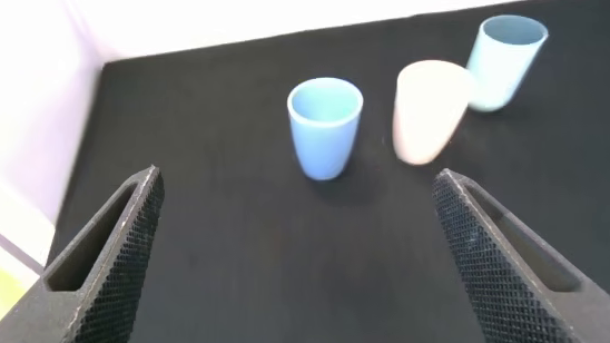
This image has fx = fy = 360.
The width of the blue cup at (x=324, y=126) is three inches.
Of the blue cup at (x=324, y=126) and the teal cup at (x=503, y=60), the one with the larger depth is the teal cup.
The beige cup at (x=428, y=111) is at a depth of fifteen inches.
